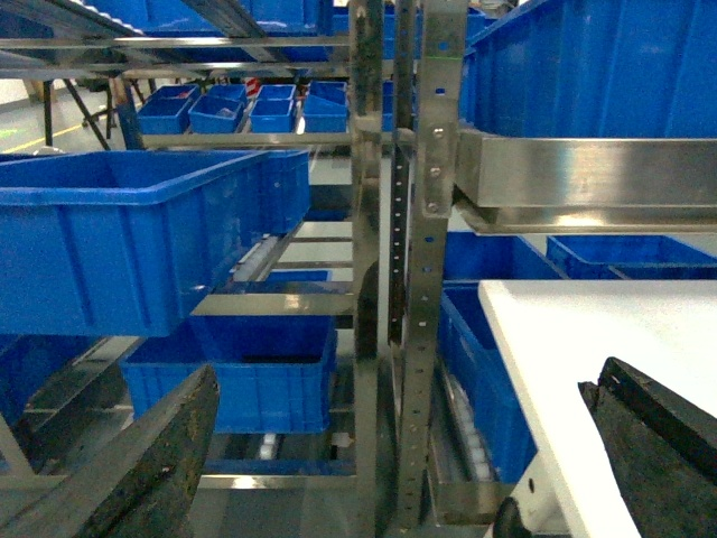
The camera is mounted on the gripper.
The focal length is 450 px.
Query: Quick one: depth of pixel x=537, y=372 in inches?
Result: 17.1 in
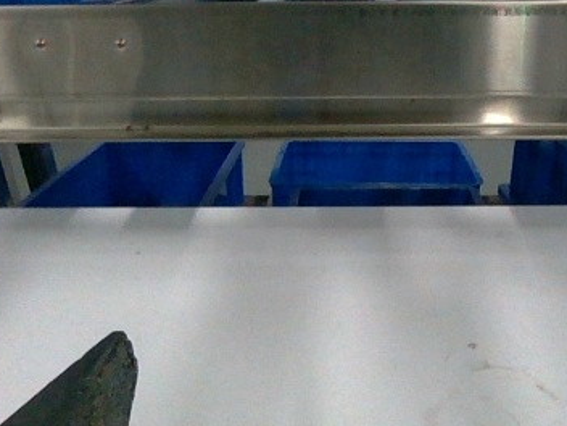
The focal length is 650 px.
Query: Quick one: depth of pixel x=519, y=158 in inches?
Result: 40.9 in
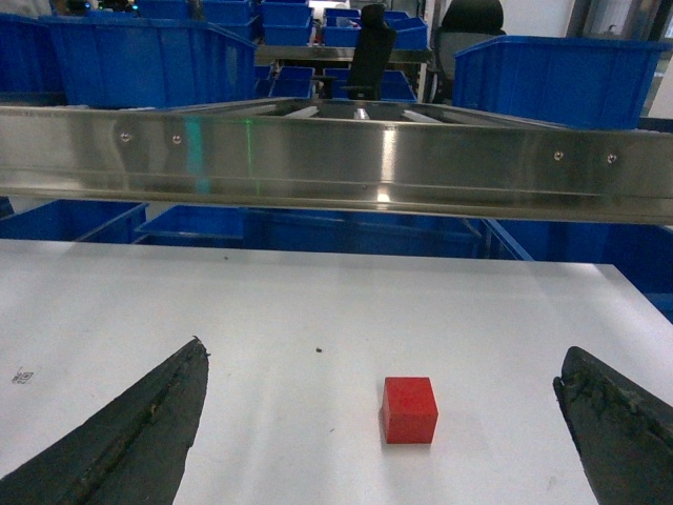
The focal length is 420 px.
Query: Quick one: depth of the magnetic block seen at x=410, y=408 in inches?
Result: 11.9 in
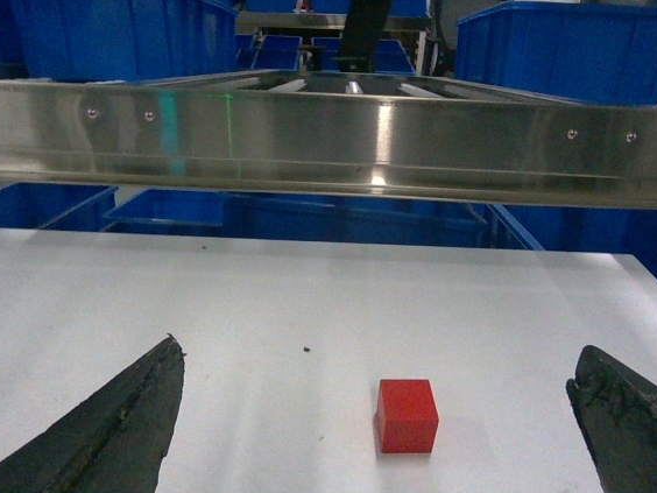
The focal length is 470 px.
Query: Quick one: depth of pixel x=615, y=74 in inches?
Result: 35.7 in
